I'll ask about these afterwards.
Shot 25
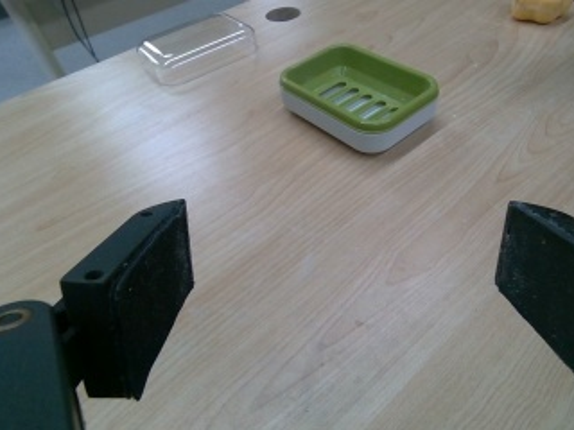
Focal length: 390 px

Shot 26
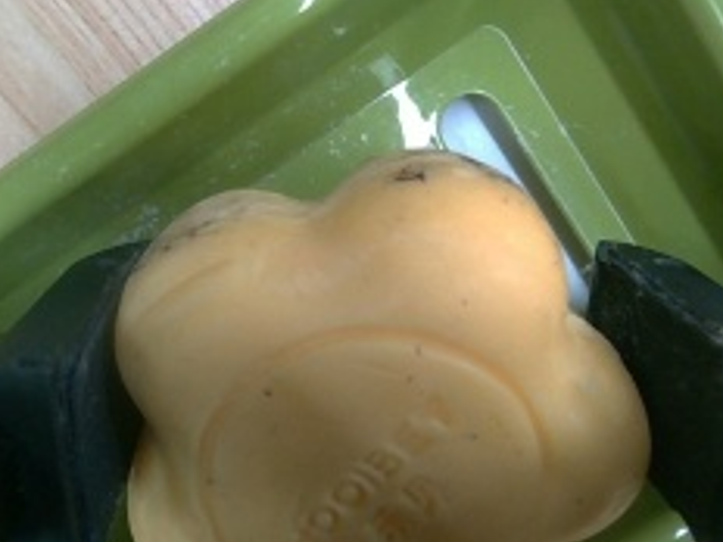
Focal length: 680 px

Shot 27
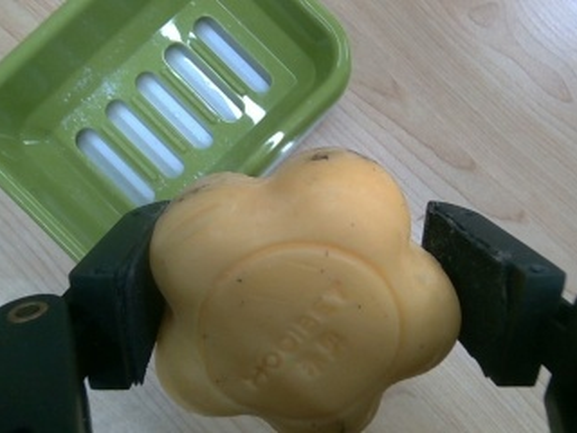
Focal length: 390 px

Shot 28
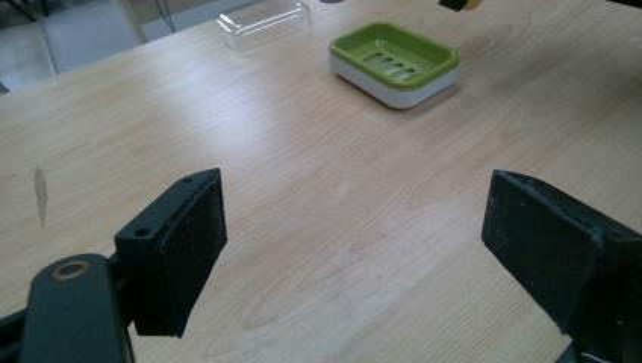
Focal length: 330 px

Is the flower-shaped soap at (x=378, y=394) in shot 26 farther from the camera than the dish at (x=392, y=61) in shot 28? No.
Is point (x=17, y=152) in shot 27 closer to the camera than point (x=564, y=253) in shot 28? No.
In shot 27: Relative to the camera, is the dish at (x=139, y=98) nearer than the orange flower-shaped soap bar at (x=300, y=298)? No.
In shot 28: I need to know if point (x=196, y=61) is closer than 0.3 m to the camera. No.
